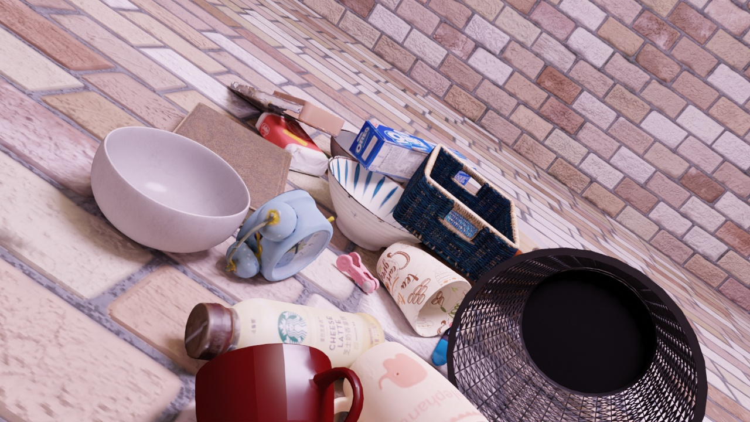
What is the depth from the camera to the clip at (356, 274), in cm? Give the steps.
Edges: (340, 255), (378, 288)
Real size across the view ≈ 5.8 cm
Apparent size = √((378 - 340)² + (288 - 255)²) = 50 px
Focal length ≈ 540 px
Depth = focal length × real size / apparent size = 540 × 5.8 / 50 = 62.6 cm
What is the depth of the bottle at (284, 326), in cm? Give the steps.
Edges: (184, 328), (384, 338)
Real size across the view ≈ 16.0 cm
Apparent size = √((384 - 184)² + (338 - 328)²) = 200 px
Depth = focal length × real size / apparent size = 540 × 16.0 / 200 = 43.2 cm
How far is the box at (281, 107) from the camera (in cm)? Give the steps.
Edges: (230, 85), (342, 126)
Real size across the view ≈ 19.4 cm
Apparent size = √((342 - 230)² + (126 - 85)²) = 119 px
Depth = focal length × real size / apparent size = 540 × 19.4 / 119 = 88.0 cm
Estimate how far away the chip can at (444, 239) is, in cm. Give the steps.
Edges: (408, 183), (507, 259)
Real size across the view ≈ 19.5 cm
Apparent size = √((507 - 408)² + (259 - 183)²) = 125 px
Depth = focal length × real size / apparent size = 540 × 19.5 / 125 = 84.2 cm
